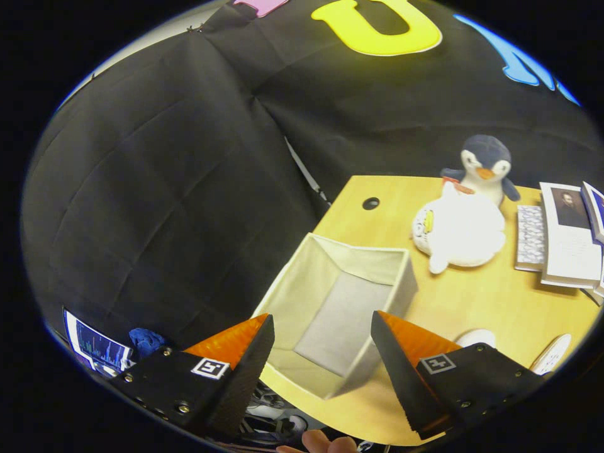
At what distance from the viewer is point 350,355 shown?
313mm

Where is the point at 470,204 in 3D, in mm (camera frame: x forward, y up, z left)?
(279, 51, -300)

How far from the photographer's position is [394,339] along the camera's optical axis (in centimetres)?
9.2

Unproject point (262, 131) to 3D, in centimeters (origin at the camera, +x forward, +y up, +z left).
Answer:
(82.4, 48.5, 18.5)

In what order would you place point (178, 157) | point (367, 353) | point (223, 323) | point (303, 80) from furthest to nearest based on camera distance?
point (223, 323) → point (178, 157) → point (303, 80) → point (367, 353)

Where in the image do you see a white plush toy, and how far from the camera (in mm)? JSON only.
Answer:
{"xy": [460, 230], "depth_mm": 277}

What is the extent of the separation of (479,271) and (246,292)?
902 mm

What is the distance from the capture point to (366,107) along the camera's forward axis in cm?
51.0

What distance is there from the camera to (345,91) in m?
0.497

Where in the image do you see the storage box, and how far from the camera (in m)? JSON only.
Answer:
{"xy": [340, 308], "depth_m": 0.410}

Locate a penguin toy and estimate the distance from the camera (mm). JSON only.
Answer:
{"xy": [485, 167], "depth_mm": 233}

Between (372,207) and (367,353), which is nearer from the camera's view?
(367,353)

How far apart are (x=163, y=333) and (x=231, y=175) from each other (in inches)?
33.69

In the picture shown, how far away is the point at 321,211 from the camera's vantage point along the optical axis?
1122 millimetres

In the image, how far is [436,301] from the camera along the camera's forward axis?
0.304 meters

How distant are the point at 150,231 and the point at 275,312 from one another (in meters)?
0.613

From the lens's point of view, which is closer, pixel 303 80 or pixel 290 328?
pixel 290 328

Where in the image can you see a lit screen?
[95,345]

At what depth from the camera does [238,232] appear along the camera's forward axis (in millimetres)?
848

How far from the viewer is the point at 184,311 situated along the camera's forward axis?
71.6 centimetres

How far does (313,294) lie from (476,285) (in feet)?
1.080

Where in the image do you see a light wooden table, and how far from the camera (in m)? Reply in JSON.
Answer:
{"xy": [479, 302], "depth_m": 0.243}
